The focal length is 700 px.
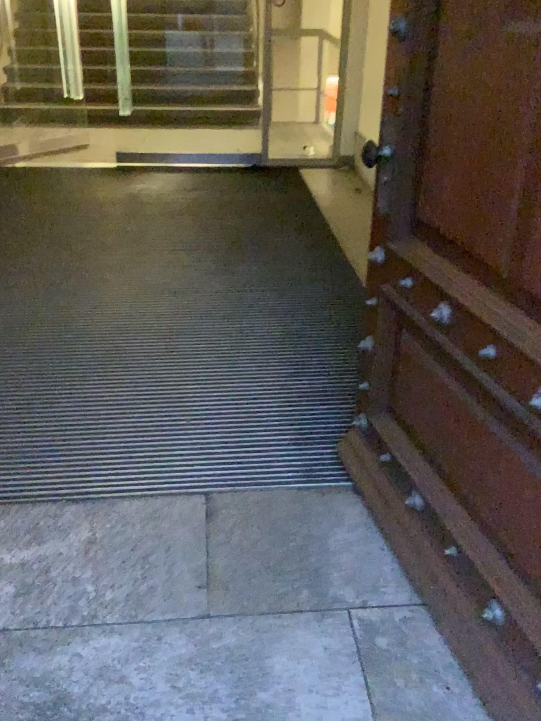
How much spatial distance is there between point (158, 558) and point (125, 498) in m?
0.29

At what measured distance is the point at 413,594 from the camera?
1915mm

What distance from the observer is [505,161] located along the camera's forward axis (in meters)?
1.42

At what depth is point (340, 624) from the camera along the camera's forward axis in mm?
1828

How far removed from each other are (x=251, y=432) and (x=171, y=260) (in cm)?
173

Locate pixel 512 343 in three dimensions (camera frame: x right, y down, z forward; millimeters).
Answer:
(508, -36, 1474)

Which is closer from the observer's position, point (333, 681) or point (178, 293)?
point (333, 681)

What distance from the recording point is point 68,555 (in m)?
2.01

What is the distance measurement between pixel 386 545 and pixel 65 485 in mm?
1028

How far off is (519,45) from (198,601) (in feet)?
4.97

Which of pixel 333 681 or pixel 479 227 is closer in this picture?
pixel 479 227

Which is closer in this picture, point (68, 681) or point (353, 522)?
point (68, 681)

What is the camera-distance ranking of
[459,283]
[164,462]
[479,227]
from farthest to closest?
[164,462] → [459,283] → [479,227]

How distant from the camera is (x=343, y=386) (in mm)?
2867

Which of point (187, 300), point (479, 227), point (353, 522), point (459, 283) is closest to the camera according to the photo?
point (479, 227)

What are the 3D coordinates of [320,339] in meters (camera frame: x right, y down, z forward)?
(0.23, -0.09, 3.19)

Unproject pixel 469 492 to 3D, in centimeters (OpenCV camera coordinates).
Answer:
(49, 33, 175)

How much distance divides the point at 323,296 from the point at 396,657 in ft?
6.99

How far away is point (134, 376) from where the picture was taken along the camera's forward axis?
290 centimetres

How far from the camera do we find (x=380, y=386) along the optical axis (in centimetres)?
223

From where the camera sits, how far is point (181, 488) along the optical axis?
2.27m

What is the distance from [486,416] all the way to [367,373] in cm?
69

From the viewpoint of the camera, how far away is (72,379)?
2.86 metres
